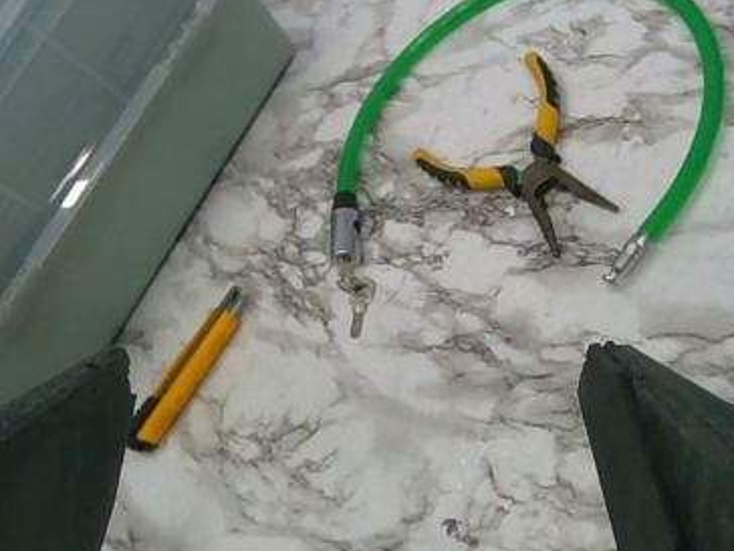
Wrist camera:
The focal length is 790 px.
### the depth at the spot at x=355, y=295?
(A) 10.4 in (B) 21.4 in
B

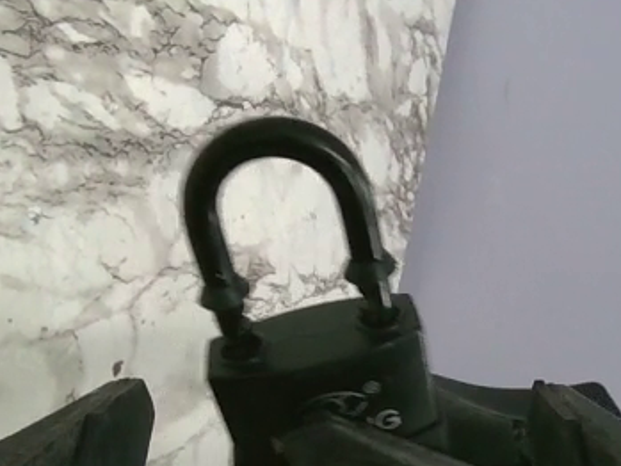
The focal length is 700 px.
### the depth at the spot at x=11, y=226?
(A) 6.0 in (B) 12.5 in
B

